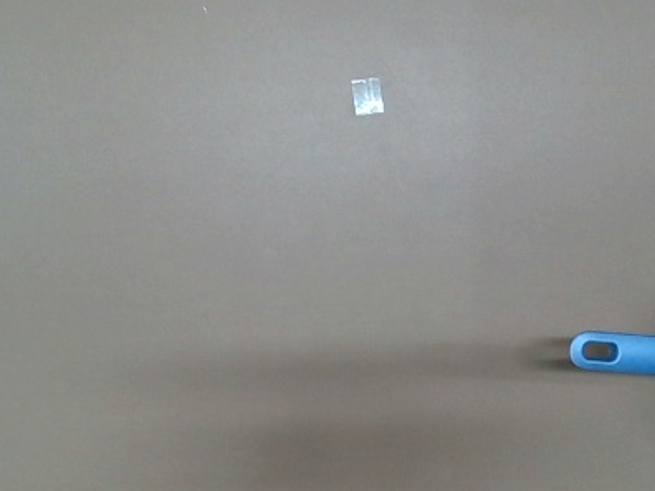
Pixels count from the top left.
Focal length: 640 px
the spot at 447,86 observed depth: 22.2 inches.
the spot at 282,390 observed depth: 23.2 inches.
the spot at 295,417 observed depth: 23.2 inches.
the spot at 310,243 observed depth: 22.8 inches.
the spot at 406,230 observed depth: 22.6 inches.
